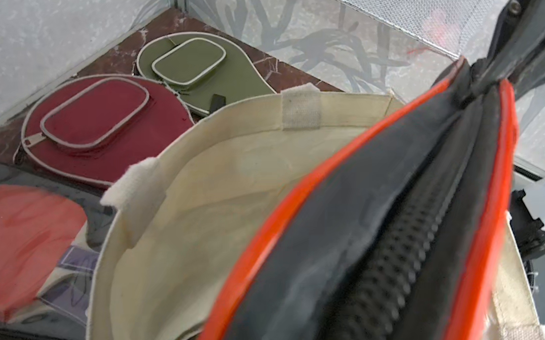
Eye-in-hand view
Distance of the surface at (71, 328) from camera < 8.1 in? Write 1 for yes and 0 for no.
0
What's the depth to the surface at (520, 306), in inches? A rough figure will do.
9 in
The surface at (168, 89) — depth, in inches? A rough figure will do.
23 in
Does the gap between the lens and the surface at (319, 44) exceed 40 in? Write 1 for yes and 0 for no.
0
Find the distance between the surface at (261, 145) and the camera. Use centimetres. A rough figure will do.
30 cm
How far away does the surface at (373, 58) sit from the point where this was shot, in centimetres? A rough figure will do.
73 cm
